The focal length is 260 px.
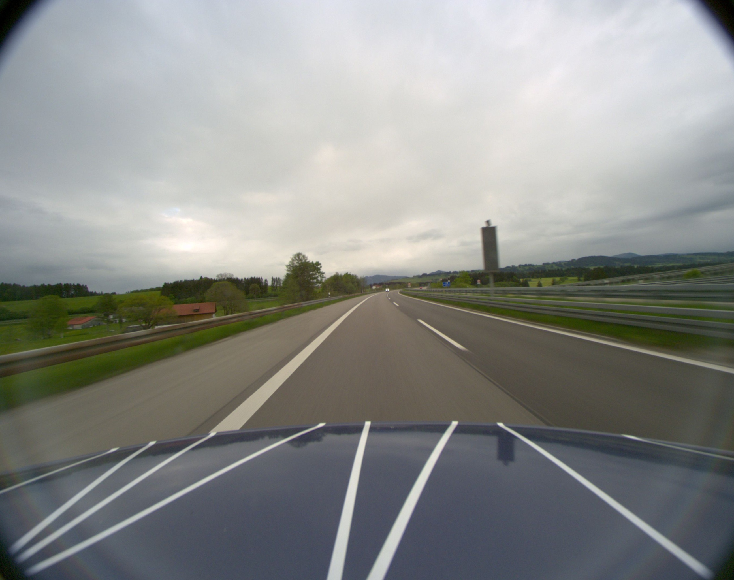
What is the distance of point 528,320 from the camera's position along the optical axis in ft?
35.6

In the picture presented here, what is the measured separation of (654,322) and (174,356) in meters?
12.7

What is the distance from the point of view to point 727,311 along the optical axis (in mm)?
6988

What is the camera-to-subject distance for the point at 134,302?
254 ft

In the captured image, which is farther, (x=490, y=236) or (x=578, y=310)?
(x=490, y=236)

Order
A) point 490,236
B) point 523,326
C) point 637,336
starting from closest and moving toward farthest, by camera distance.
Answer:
point 637,336 < point 523,326 < point 490,236

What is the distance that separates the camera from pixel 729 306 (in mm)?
6798

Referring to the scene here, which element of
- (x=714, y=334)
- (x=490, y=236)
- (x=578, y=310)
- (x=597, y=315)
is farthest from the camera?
(x=490, y=236)

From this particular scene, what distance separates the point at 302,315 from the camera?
17.6 meters

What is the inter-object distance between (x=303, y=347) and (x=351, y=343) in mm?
1461

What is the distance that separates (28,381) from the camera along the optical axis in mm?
3896

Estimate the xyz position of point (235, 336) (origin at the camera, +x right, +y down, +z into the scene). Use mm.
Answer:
(-5022, 1623, 9723)

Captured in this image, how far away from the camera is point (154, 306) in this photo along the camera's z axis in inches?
3092

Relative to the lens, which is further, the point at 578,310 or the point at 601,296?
the point at 601,296

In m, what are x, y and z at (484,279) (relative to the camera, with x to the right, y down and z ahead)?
(31.34, -3.56, 69.47)

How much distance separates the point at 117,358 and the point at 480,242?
749 inches

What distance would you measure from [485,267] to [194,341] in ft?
56.5

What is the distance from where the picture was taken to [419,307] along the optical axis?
22221 mm

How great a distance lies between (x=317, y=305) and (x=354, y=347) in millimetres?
17444

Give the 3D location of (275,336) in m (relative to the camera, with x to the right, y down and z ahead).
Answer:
(-3.56, 1.64, 9.82)

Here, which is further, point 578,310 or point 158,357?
point 578,310

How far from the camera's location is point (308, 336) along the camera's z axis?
30.7ft

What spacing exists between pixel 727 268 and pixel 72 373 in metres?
134
